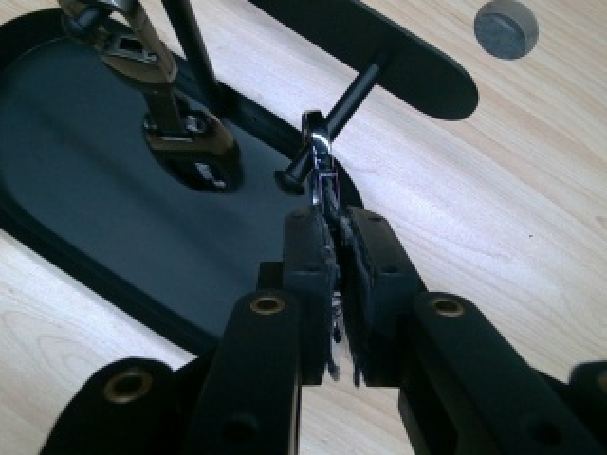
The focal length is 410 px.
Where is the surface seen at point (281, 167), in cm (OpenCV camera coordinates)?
(-1.5, -4.2, 28.9)

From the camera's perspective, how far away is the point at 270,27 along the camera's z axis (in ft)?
0.998

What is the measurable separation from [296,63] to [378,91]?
63 mm

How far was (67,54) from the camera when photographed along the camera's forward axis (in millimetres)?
293

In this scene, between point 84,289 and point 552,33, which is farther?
point 552,33

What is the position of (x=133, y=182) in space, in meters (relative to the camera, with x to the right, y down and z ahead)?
(-0.118, -0.031, 0.285)

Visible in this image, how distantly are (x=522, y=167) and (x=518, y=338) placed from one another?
0.121m

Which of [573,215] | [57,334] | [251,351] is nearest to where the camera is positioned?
[251,351]

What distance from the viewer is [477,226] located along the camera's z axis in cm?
29.3

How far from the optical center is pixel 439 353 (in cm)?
6.2

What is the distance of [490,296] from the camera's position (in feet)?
0.944

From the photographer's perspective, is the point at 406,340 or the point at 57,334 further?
the point at 57,334

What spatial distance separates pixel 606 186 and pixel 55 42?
16.19 inches

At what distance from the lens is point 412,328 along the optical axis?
0.072 meters

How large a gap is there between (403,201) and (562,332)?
143mm

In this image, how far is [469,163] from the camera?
298 mm

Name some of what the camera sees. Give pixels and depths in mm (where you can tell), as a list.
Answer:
- small grey disc (507,29): 314 mm
- silver clasp (321,156)

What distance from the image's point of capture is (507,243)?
293mm
